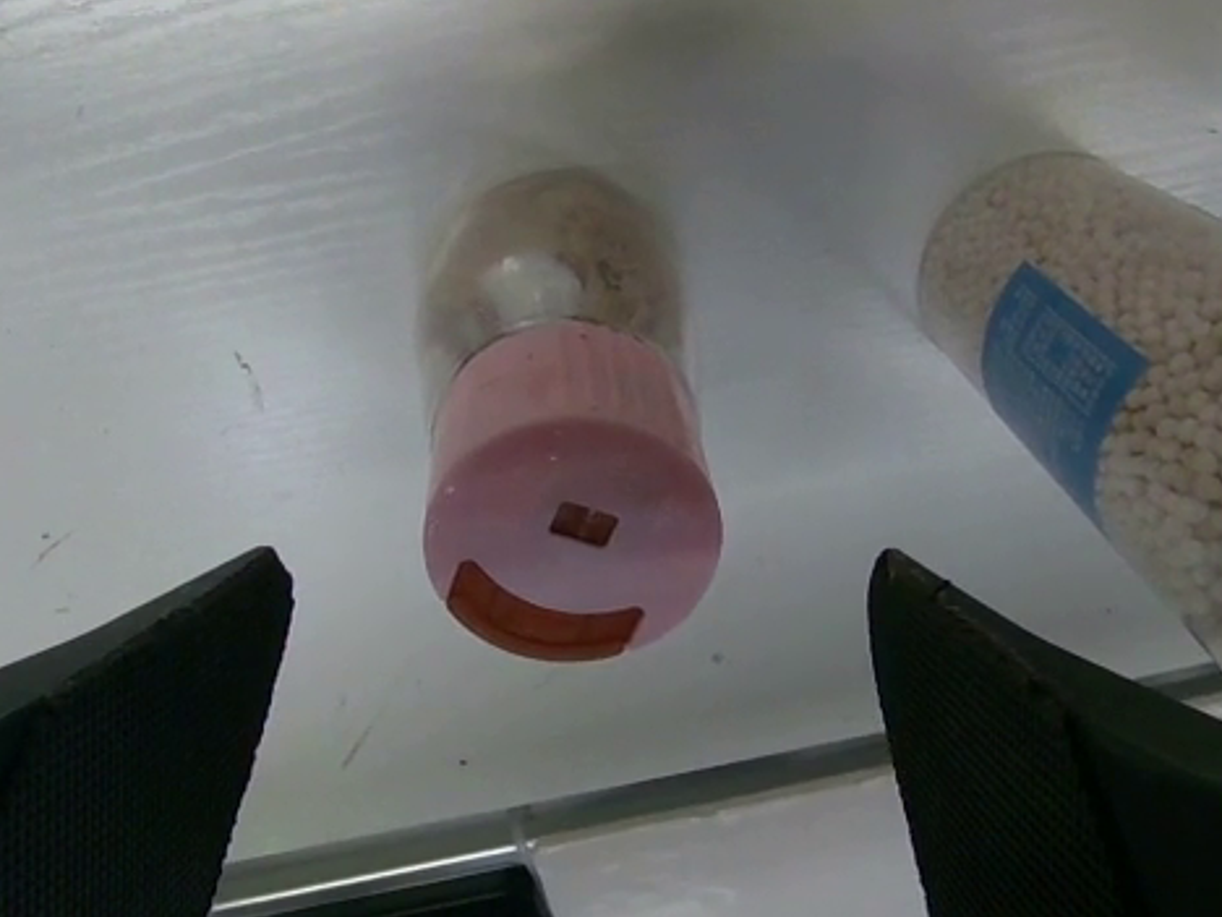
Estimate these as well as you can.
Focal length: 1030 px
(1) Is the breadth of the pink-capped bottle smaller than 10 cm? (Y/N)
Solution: Y.
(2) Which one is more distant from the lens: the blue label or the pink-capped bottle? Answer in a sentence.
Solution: The blue label is farther.
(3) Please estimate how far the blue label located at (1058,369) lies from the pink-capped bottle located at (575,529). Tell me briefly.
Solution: Looks like 9.9 cm.
